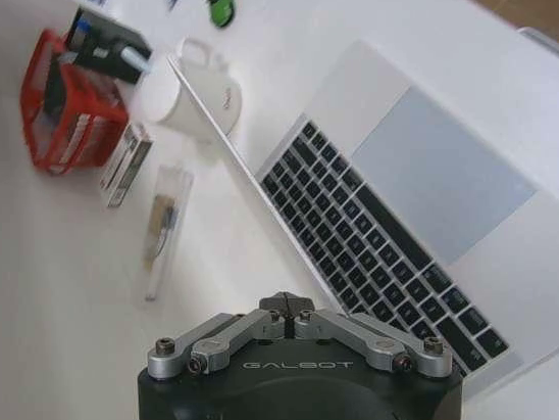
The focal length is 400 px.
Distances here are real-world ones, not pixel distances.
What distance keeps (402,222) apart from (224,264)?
9.17 inches

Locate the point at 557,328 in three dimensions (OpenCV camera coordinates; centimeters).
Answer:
(18.6, 7.9, 27.3)

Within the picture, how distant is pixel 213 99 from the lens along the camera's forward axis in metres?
0.472

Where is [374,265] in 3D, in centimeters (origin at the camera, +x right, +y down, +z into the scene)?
(8.4, 4.9, 35.8)

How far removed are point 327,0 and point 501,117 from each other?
22.5 centimetres

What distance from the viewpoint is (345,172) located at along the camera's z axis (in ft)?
1.277

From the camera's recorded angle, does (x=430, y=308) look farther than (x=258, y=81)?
No

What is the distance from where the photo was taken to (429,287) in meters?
0.326

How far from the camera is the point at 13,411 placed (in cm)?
41.3

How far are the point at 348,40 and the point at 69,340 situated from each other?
0.480m

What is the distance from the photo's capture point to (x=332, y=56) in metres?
0.416

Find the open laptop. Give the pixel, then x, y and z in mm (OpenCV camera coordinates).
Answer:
(416, 218), at (115, 7, 341)

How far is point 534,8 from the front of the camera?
96.7 centimetres

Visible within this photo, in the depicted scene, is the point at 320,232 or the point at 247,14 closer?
the point at 320,232

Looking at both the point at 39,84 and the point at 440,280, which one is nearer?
the point at 440,280

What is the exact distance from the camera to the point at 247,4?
0.512 metres

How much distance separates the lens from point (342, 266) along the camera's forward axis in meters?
0.379

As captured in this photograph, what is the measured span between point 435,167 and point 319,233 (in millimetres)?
124
